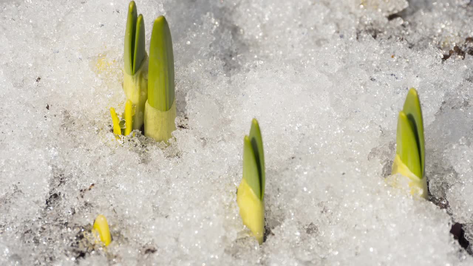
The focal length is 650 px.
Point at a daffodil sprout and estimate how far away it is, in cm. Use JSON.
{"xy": [160, 84], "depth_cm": 32.2}
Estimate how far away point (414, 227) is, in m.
0.308
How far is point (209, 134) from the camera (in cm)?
36.3
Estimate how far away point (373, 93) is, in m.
0.369
